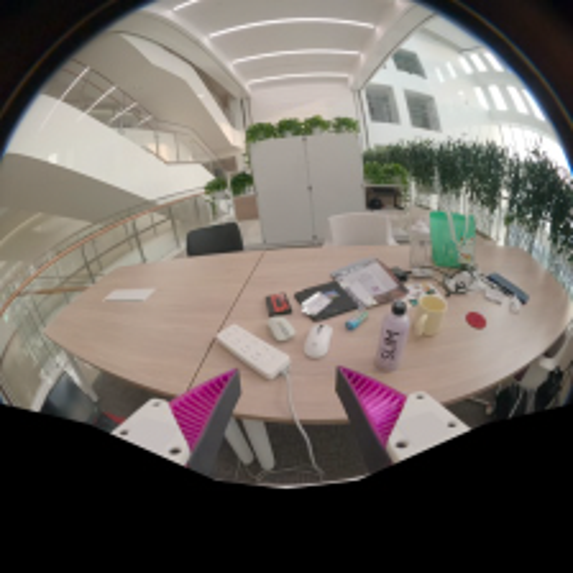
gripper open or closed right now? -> Open
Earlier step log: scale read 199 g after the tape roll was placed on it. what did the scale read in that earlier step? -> The scale read 199 g.
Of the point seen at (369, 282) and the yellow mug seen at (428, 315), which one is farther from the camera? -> the point seen at (369, 282)
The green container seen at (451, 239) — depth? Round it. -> 81 cm
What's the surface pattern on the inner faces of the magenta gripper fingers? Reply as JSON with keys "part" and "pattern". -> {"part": "gripper fingers", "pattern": "ribbed"}
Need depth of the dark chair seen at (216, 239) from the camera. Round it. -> 166 cm
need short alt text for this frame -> Gripper facing a cluttered wooden table in a bright atrium
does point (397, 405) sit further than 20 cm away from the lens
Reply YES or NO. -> NO
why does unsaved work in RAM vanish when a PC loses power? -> RAM is volatile, so it needs constant power to hold its data.
